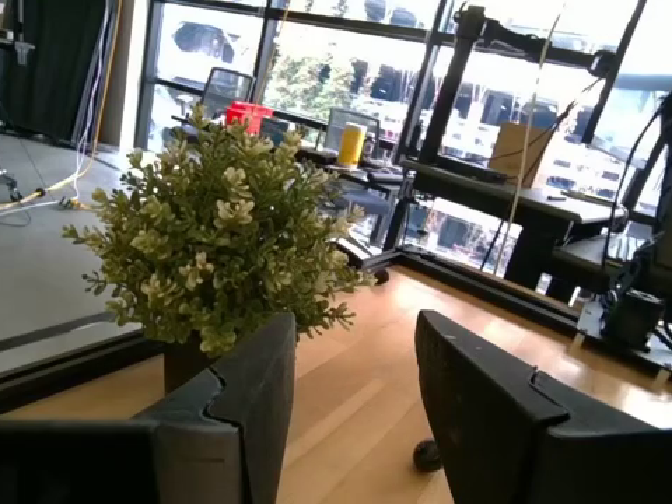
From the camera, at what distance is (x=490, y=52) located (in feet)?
3.524

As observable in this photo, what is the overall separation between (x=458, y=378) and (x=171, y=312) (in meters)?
0.206

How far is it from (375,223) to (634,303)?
1.489 metres

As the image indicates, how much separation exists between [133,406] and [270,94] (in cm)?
319.0

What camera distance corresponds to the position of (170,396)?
0.214 feet

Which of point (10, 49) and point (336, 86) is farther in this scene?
point (336, 86)

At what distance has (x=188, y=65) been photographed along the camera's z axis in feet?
11.154

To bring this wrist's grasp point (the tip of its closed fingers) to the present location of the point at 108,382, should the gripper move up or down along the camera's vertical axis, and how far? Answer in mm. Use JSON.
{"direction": "down", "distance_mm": 82}

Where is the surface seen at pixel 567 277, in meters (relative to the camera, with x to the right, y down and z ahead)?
(0.466, 0.053, 0.940)

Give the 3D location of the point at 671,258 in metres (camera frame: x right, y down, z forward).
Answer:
(0.463, 0.009, 0.650)

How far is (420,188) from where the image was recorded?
42.78 inches

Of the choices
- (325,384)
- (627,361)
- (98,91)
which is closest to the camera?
(325,384)

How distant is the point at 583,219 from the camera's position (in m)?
0.928

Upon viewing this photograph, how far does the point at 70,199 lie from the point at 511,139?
7.384ft

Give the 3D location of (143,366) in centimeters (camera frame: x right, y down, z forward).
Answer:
(-16.3, 9.7, 37.2)

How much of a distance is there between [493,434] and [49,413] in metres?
0.327

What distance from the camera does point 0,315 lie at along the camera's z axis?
1.458 metres

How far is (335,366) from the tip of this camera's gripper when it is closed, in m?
0.356

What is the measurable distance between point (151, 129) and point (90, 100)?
2.164 feet

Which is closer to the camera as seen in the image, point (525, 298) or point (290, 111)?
point (525, 298)

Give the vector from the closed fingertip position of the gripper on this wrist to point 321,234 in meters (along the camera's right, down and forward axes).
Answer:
(-0.013, -0.031, 0.183)

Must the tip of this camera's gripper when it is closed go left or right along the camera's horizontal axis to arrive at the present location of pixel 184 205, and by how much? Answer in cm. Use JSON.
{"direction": "left", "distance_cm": 9.4}

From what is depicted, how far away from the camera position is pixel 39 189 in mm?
2422

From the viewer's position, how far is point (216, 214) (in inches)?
10.02

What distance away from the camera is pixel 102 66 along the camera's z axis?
2.876 meters

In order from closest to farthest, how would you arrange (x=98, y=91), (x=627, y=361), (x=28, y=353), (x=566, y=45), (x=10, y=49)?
(x=627, y=361), (x=566, y=45), (x=28, y=353), (x=10, y=49), (x=98, y=91)

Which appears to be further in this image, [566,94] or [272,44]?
[272,44]
